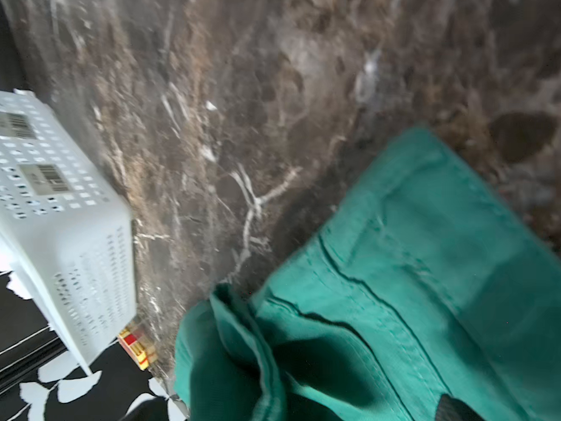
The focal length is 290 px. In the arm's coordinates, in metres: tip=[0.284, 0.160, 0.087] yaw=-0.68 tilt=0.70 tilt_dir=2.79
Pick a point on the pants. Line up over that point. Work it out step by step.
Pants: at (449, 288)
Where the gripper would land: (373, 306)
Offset right in the picture ≈ 0.023 m
Offset up in the picture ≈ 0.020 m
Picture right, in the arm's axes = (cos(yaw), sin(yaw)) = (cos(-0.68), sin(-0.68)) = (0.778, -0.629)
Picture up, in the arm's axes = (-sin(yaw), cos(yaw)) = (0.629, 0.778)
Move = offset right · picture right + offset up · picture up = 0.023 · (0.778, -0.629) + 0.020 · (0.629, 0.778) = (0.030, 0.001) m
Goal = tip + move = (0.284, 0.160) + (0.030, 0.001) = (0.314, 0.161) m
Distance to move = √(0.030² + 0.001²) = 0.030 m
Lined up before moving (within 0.02 m)? 0.030 ≥ 0.02, so no
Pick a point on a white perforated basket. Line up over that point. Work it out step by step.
White perforated basket: at (42, 209)
Where the gripper would land: (373, 306)
Offset right in the picture ≈ -0.283 m
Offset up in the picture ≈ -0.038 m (measured parallel to the ground, though from here the point appears above the landing spot)
Picture right, in the arm's axes = (cos(yaw), sin(yaw)) = (cos(-0.68), sin(-0.68)) = (0.778, -0.629)
Picture up, in the arm's axes = (-sin(yaw), cos(yaw)) = (0.629, 0.778)
Move = offset right · picture right + offset up · picture up = -0.283 · (0.778, -0.629) + (-0.038) · (0.629, 0.778) = (-0.244, 0.148) m
Goal = tip + move = (0.284, 0.160) + (-0.244, 0.148) = (0.040, 0.308) m
Distance to move = √((-0.244)² + 0.148²) = 0.285 m
Lined up before moving (within 0.02 m)? 0.285 ≥ 0.02, so no
